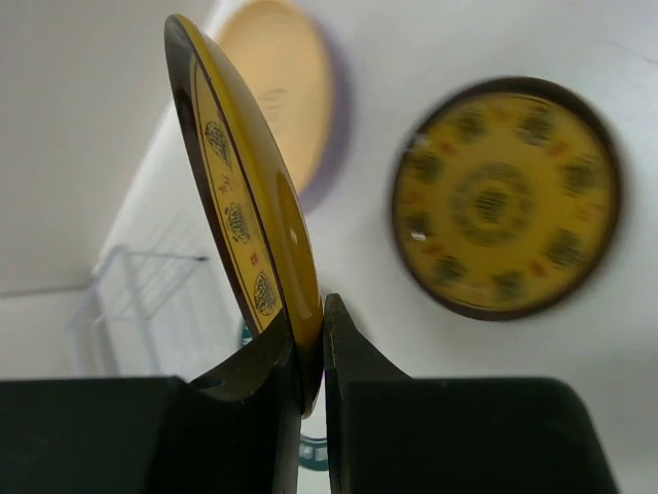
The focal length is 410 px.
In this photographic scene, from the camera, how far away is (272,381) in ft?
0.240

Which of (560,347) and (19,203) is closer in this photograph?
(560,347)

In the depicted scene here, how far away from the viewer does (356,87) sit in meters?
0.345

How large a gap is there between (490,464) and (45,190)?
2.534 feet

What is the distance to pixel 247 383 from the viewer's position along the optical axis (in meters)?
0.072

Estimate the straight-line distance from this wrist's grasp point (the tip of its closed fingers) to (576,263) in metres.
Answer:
0.165

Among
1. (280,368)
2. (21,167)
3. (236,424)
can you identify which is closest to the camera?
(236,424)

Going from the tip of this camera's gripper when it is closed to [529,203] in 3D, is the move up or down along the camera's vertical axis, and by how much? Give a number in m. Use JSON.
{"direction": "up", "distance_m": 0.048}

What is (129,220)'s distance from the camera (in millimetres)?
727

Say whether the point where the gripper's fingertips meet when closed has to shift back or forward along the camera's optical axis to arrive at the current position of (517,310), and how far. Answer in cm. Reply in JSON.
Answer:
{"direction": "forward", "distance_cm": 9.7}

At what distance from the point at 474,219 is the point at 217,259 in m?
0.348

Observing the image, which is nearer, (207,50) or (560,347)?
(207,50)

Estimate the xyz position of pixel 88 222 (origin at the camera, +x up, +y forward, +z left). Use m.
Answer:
(0.051, 0.753, 0.452)

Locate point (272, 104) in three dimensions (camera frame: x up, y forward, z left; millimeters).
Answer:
(149, 416, 59)

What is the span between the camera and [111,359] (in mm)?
879

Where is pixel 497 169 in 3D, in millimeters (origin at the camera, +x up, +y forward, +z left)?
(52, 261, -107)

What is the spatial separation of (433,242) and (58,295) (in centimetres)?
94.6

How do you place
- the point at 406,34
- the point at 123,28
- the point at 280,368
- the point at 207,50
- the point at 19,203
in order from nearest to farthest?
the point at 280,368, the point at 207,50, the point at 406,34, the point at 123,28, the point at 19,203

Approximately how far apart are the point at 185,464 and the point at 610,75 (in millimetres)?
275

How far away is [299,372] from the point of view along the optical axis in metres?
0.091

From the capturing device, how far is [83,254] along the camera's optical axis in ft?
2.764

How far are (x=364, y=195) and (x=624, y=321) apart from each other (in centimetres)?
20.3

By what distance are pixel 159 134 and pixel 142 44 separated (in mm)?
148

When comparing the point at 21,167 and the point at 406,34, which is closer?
the point at 406,34

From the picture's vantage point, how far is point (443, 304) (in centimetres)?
27.8

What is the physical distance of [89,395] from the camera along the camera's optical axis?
0.033m

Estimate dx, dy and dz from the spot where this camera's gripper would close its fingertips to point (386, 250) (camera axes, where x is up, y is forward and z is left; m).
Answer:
(0.019, 0.188, -0.051)
